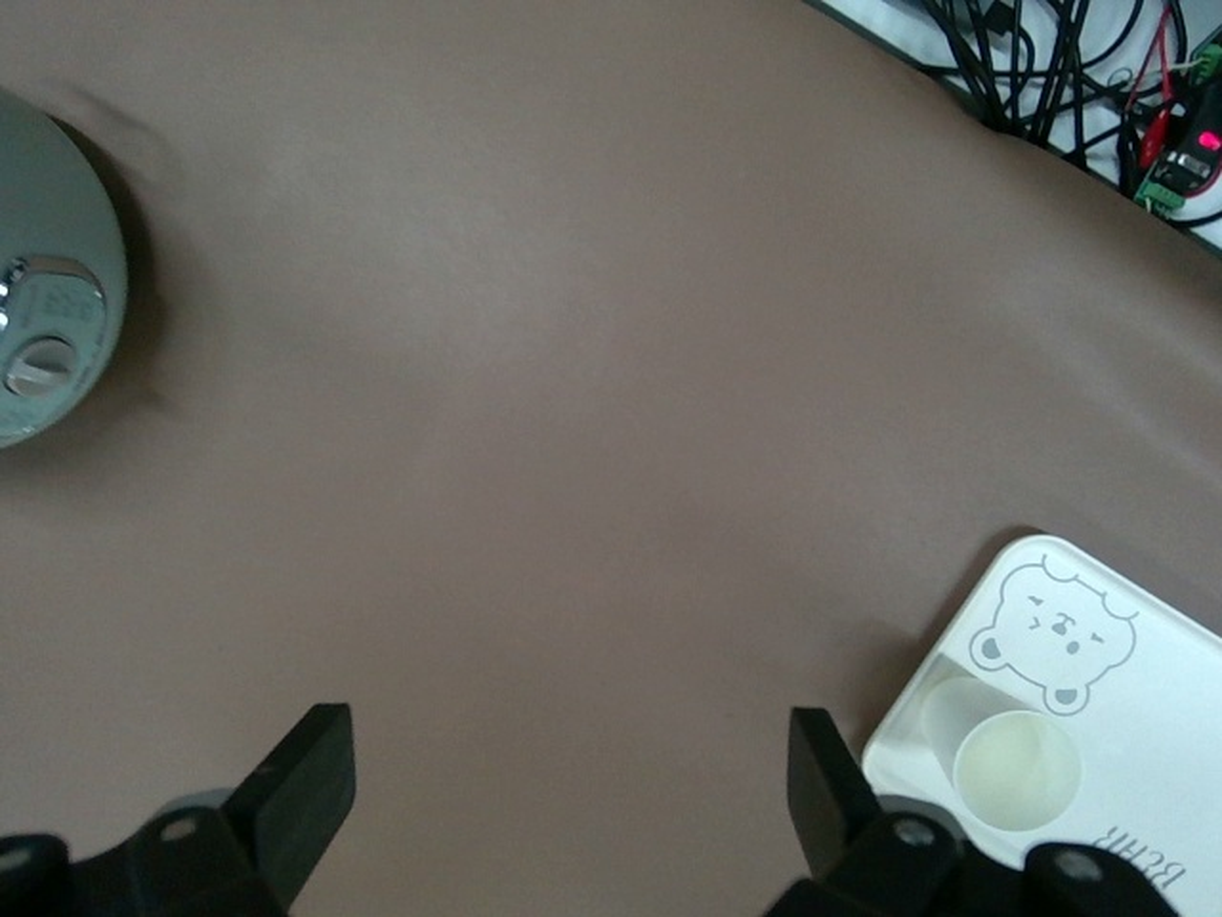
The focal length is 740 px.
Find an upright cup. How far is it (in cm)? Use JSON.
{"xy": [1018, 763], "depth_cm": 46.6}
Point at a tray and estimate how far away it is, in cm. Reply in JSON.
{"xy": [1165, 755], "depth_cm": 51.3}
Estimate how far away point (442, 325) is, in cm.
50.9
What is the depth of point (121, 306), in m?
0.487
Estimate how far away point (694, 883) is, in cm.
53.6
